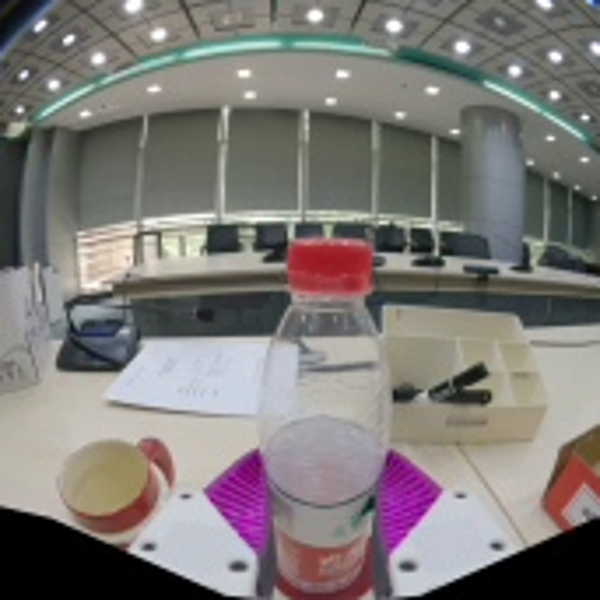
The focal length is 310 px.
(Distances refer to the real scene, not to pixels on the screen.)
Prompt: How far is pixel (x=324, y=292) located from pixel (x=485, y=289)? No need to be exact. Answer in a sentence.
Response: Measured in 3D, the distance from pixel (x=324, y=292) to pixel (x=485, y=289) is 1.9 meters.

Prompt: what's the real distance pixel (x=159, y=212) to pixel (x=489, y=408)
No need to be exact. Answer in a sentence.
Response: The distance from pixel (x=159, y=212) to pixel (x=489, y=408) is 5.1 meters.

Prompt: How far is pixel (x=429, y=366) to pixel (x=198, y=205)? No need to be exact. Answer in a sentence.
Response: The straight-line distance between pixel (x=429, y=366) and pixel (x=198, y=205) is 4.8 meters.

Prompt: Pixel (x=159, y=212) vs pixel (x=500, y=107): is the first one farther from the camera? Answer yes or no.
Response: yes

